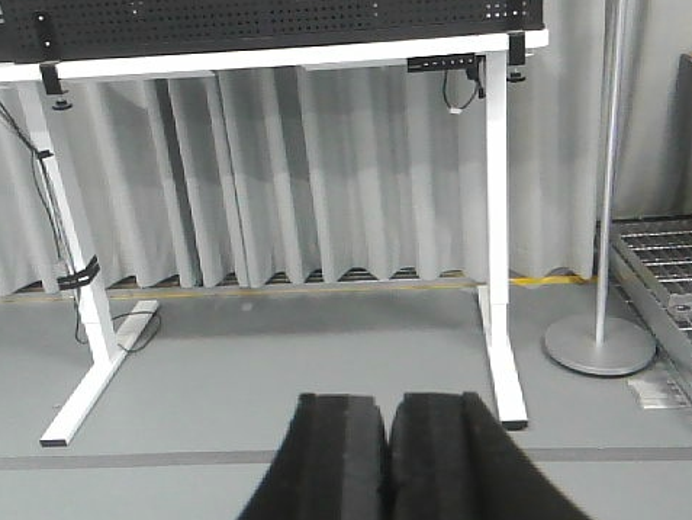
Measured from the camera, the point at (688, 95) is 2.11 m away.
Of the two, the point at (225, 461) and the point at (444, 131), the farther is the point at (444, 131).
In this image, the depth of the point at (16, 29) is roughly 1.38 m.
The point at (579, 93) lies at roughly 1.99 m from the camera.
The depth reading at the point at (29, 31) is 1.38 m.
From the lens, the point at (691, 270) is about 1.80 m away.
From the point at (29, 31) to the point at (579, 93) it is 1.38 m.
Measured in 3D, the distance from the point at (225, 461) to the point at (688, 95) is 1.67 m.
